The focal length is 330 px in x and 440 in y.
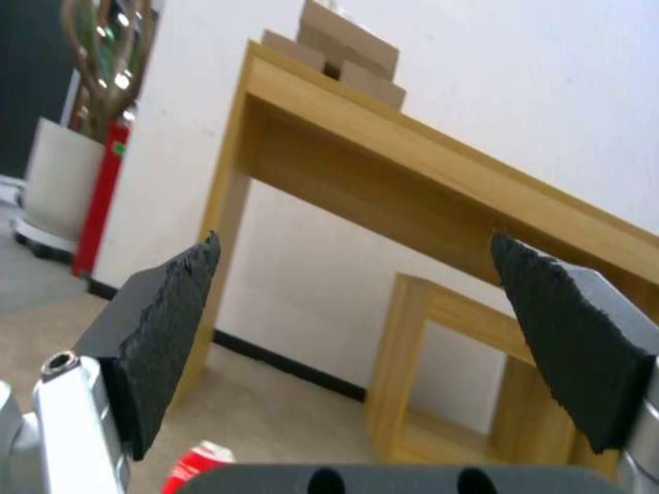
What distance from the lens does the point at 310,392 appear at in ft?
4.467

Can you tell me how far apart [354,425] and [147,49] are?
5.407 feet

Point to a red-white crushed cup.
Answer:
(195, 464)

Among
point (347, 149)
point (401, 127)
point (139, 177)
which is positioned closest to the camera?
point (401, 127)

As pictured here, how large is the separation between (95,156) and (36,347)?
910mm

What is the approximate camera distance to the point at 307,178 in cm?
119.1

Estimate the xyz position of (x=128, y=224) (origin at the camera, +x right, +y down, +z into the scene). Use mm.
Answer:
(-855, -77, 1403)

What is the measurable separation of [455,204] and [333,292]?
60.8 cm

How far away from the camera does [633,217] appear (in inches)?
64.04

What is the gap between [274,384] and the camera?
1292 mm

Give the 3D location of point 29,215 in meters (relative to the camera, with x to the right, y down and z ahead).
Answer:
(-1.388, -0.113, 1.524)

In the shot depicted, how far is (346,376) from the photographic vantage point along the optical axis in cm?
149.2

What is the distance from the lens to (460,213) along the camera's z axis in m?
1.178

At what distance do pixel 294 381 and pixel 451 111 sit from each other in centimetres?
116.4

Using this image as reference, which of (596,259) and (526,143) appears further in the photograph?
(526,143)

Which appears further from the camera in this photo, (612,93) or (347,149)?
(612,93)

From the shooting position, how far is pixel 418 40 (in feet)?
5.001

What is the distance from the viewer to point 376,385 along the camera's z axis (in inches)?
50.85
